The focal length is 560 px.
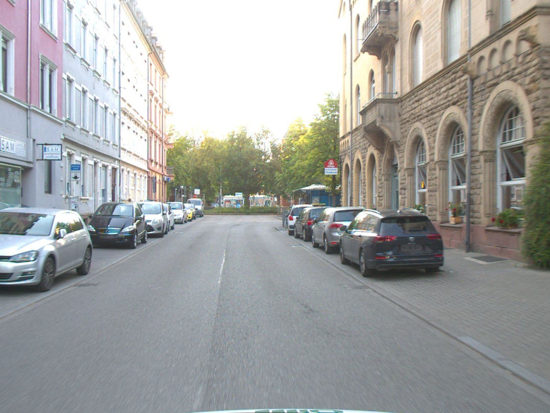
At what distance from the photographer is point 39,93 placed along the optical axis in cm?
2295

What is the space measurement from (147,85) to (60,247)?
1745 inches

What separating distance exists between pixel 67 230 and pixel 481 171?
35.2 feet

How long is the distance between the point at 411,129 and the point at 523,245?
9463mm

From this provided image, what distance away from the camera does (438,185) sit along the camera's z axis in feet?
60.4

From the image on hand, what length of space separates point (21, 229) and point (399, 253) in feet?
27.2

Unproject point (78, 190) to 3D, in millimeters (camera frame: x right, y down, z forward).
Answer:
(-10373, -799, 29171)

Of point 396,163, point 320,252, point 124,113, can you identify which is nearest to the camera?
point 320,252

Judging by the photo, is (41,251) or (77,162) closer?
(41,251)

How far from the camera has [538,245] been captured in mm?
11896

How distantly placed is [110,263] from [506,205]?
10911 mm

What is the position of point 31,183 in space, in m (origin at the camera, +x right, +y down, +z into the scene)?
(-10.00, -0.89, 22.65)

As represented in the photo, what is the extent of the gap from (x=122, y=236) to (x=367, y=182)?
13.5m

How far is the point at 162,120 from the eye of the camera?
63298 mm

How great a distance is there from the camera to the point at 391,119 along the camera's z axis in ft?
73.3

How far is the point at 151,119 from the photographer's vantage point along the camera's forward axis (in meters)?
55.7

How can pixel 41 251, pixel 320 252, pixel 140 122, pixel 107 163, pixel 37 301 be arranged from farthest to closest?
pixel 140 122, pixel 107 163, pixel 320 252, pixel 41 251, pixel 37 301

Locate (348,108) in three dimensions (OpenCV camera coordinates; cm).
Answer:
(431, -551, 3270)

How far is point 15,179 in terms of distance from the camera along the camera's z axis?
20.9m

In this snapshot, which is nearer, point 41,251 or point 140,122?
point 41,251

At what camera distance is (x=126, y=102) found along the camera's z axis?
4168 centimetres

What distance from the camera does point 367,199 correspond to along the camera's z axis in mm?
28118
